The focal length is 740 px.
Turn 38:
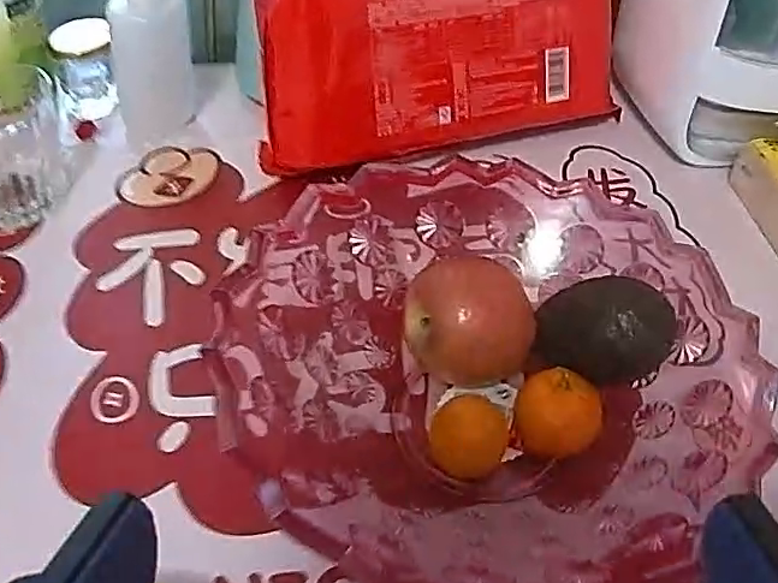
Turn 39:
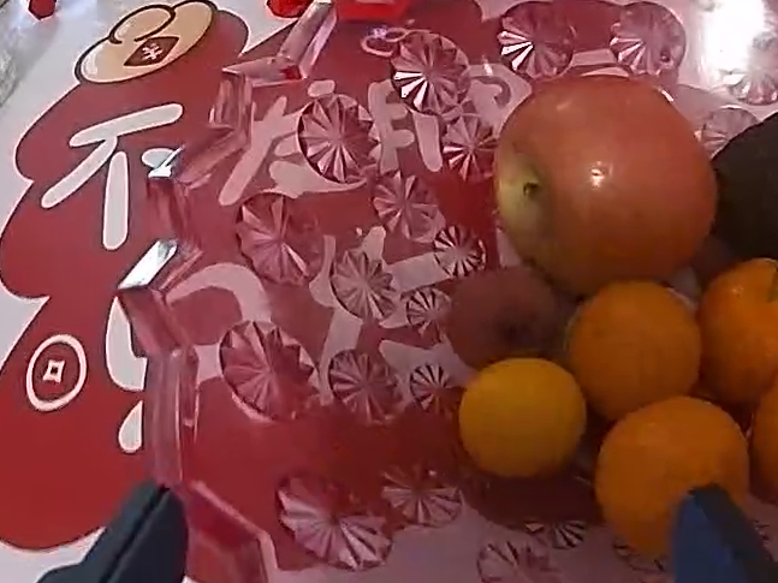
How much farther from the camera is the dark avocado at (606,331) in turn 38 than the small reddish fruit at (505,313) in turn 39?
6 in

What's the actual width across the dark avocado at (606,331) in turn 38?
3 in

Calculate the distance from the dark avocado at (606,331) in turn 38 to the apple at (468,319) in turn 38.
3 in

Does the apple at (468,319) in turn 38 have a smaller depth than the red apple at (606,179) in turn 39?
no

